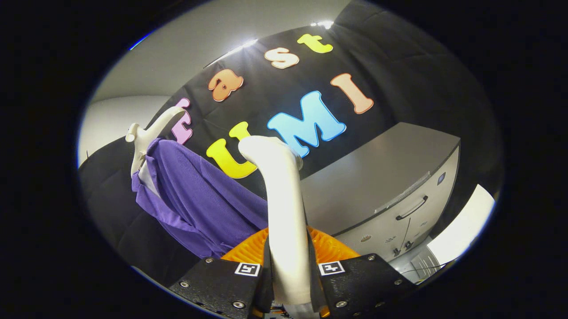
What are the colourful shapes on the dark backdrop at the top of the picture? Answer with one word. Letters
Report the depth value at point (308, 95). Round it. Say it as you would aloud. sixty-nine centimetres
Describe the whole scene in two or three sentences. A fisheye view looks past a black and orange gripper holding a smooth white object, with purple fabric draped over a pale support on the left. Behind it, colourful letters spelling "Fast UMI" are fixed to a dark backdrop. A grey-topped cabinet with a dark handle stands on the right.
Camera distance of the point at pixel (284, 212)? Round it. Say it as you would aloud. eleven centimetres
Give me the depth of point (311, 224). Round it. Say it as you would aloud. thirty-three centimetres
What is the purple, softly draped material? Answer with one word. Fabric
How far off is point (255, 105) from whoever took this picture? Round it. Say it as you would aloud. seventy-two centimetres
